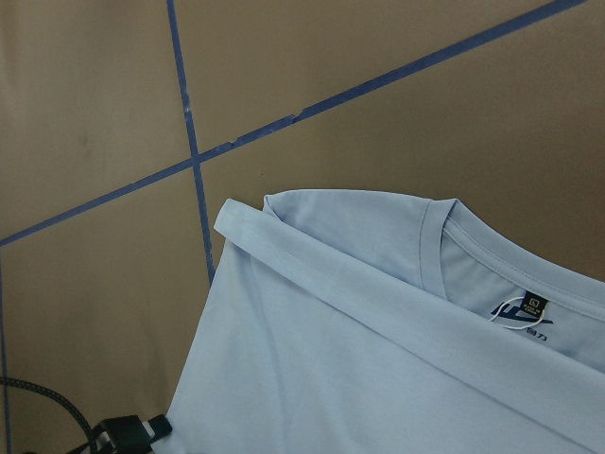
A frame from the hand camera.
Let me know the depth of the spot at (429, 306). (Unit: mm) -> 343 mm
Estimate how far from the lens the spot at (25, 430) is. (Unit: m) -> 0.586 m
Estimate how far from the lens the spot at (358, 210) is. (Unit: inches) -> 15.0 in
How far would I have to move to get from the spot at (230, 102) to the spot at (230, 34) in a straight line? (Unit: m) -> 0.075 m
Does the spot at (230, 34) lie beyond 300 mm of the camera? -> yes
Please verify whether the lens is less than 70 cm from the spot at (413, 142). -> yes
